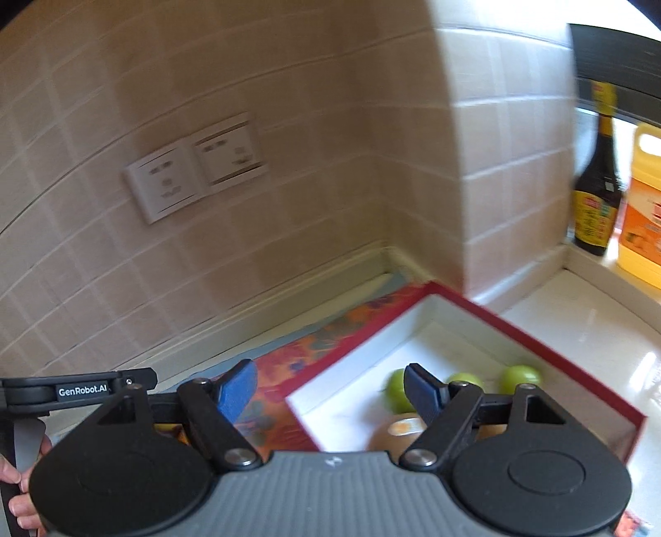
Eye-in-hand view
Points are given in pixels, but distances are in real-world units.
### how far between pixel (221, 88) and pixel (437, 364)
41.7 cm

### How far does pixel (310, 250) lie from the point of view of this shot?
46.1 cm

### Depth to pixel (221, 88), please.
29.5 cm

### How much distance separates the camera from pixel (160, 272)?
38.0 cm

